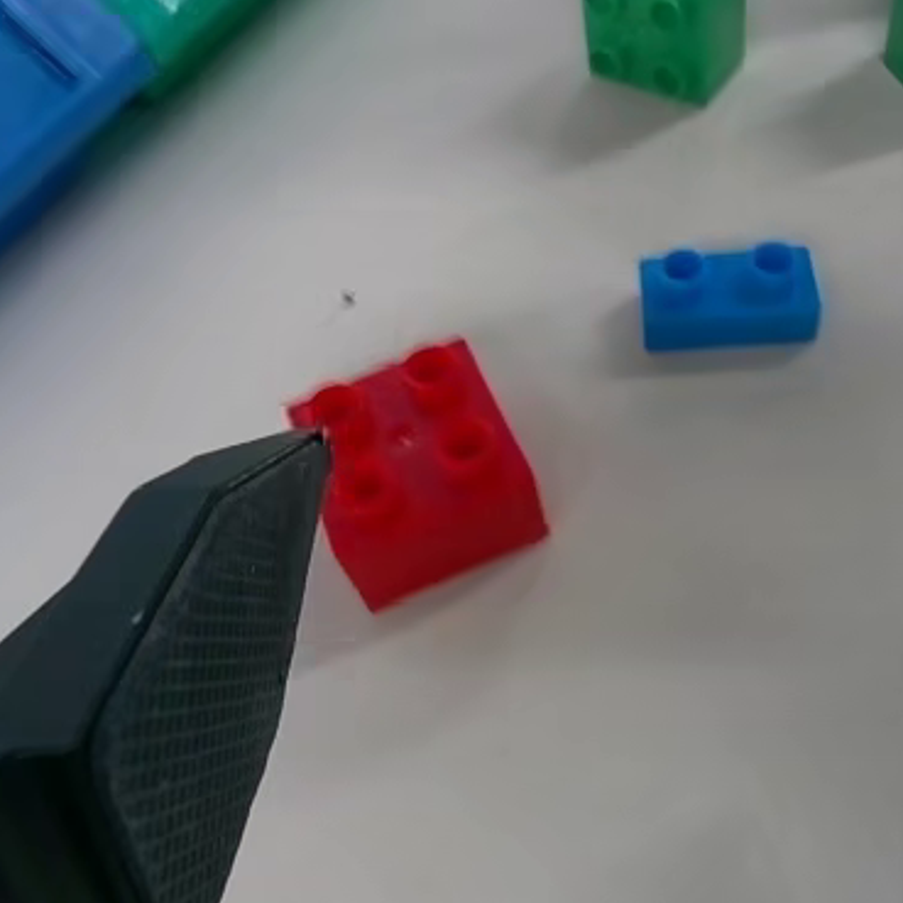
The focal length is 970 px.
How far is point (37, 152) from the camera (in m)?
0.19
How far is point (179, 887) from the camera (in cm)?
6.6
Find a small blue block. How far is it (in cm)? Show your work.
Position in the image: (728, 294)
Edges: (642, 303), (818, 291)
Size in the image = sqrt((818 - 642)**2 + (303 - 291)**2) = 176 px
Real size ~ 3.1 cm
Distance = focal length * real size / size in the image = 970 * 3.1 / 176 = 17.1 cm
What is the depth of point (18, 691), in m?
0.06
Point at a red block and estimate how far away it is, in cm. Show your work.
Position in the image: (419, 471)
Edges: (373, 372), (458, 573)
Size in the image = sqrt((458 - 373)**2 + (573 - 372)**2) = 218 px
Real size ~ 3.6 cm
Distance = focal length * real size / size in the image = 970 * 3.6 / 218 = 16.0 cm
